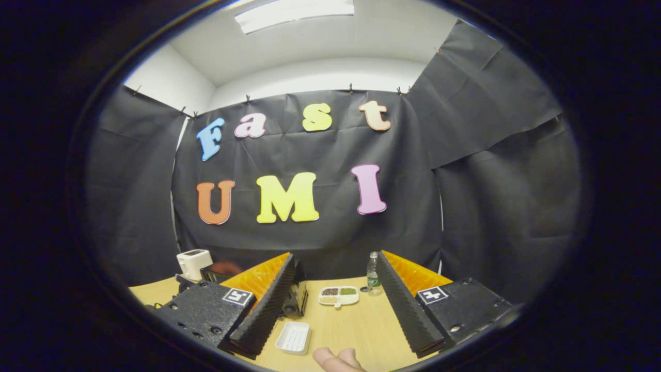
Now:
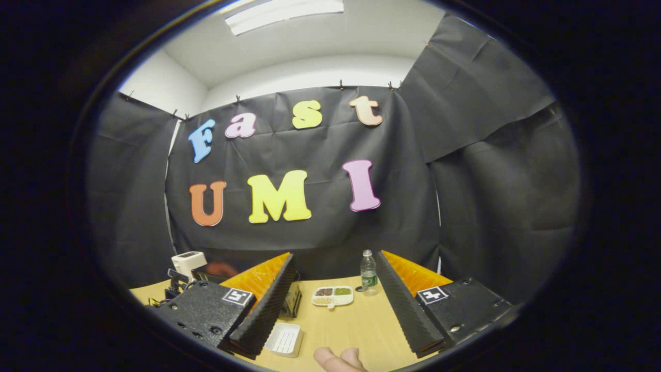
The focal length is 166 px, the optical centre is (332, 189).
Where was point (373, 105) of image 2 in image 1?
[381, 110]
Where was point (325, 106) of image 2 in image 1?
[335, 109]
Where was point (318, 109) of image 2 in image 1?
[328, 112]
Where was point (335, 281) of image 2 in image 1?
[341, 281]
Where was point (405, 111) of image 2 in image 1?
[413, 117]
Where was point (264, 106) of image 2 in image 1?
[274, 107]
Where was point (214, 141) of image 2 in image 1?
[223, 140]
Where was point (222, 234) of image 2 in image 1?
[229, 233]
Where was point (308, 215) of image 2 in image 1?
[315, 216]
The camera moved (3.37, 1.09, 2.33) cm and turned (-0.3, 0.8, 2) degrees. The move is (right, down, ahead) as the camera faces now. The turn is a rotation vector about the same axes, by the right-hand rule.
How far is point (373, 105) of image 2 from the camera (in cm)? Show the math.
Same point in image 1: (381, 110)
Lens distortion: too large to triangulate
Estimated depth ≈ 101.7 cm
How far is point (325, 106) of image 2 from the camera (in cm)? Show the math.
Same point in image 1: (335, 109)
Lens distortion: too large to triangulate
Estimated depth ≈ 102.6 cm
